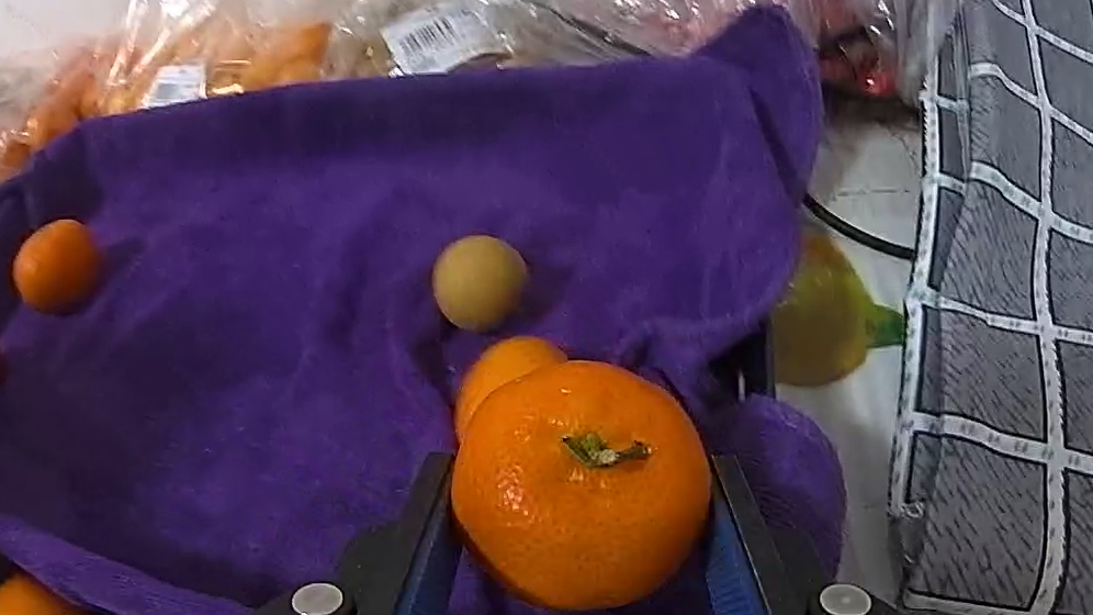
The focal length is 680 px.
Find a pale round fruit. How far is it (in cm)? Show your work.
Position in the image: (476, 281)
Endpoints: (460, 328), (494, 238)
Size in pixels = sqrt((494 - 460)^2 + (328 - 238)^2) = 96 px
Physical size: about 2.7 cm
Depth = focal length * physical size / size in pixels = 680 * 2.7 / 96 = 19.1 cm
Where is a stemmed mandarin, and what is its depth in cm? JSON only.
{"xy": [581, 484], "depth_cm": 9.6}
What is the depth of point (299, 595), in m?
0.076
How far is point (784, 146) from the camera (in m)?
0.209
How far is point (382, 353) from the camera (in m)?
0.190
